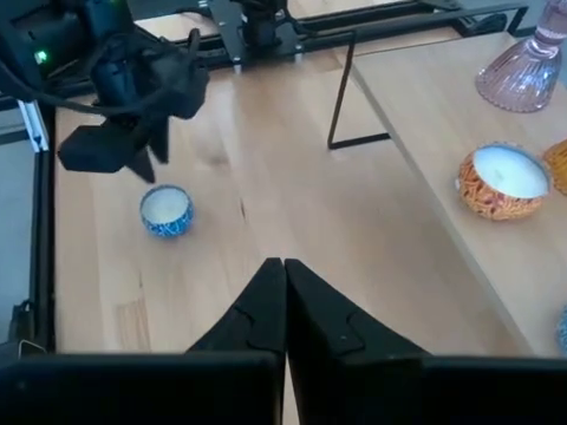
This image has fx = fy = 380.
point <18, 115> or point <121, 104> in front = point <121, 104>
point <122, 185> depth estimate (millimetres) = 497
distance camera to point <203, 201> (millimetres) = 491
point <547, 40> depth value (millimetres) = 357
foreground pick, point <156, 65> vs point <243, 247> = point <156, 65>
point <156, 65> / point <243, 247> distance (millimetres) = 223
